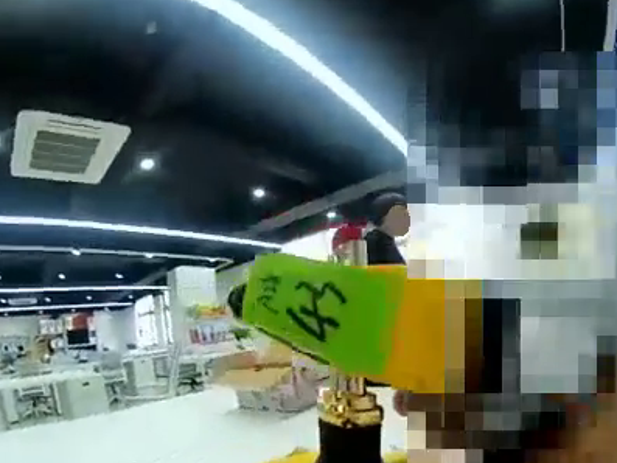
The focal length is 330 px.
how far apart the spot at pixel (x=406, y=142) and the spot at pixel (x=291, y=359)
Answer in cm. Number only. 288
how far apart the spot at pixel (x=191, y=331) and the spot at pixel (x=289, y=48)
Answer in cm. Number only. 402
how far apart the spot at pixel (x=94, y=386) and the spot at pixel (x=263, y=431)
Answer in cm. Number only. 297
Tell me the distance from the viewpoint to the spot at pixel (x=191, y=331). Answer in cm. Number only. 448
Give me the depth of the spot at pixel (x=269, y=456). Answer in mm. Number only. 484
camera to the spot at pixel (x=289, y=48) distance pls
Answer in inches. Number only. 72
